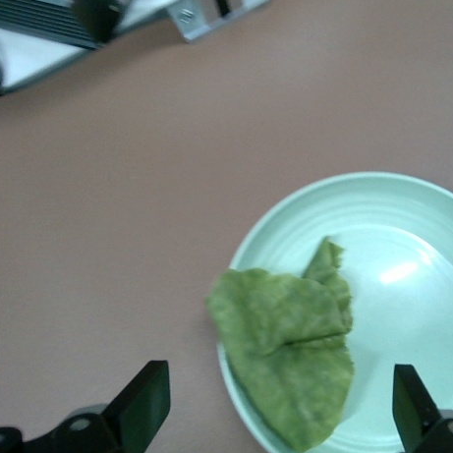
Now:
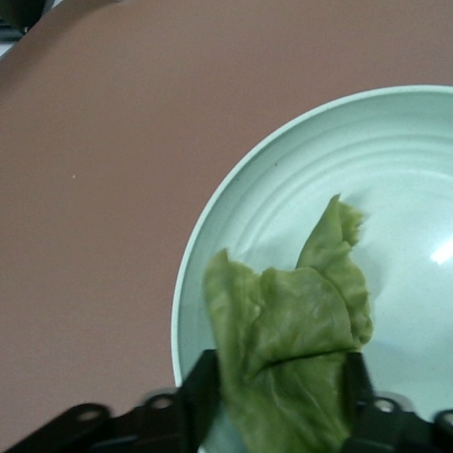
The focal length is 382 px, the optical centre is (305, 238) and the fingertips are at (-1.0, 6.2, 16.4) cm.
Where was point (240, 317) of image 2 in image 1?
[263, 307]
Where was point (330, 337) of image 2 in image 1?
[328, 324]
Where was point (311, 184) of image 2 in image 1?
[313, 227]
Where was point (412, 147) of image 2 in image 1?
[383, 211]
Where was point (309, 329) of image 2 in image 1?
[313, 318]
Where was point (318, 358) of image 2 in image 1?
[318, 340]
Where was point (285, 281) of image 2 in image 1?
[296, 285]
